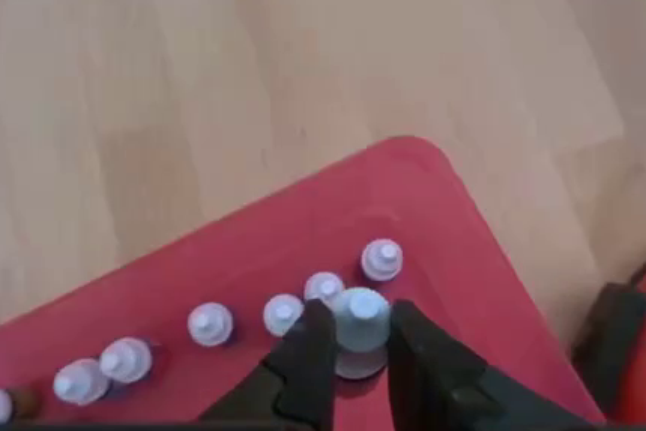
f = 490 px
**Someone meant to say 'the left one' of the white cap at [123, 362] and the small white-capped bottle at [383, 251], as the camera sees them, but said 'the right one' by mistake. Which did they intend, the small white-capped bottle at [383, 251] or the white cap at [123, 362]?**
The white cap

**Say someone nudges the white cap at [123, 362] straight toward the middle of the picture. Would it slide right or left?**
Right

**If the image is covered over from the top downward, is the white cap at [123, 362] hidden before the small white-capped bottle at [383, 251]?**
No

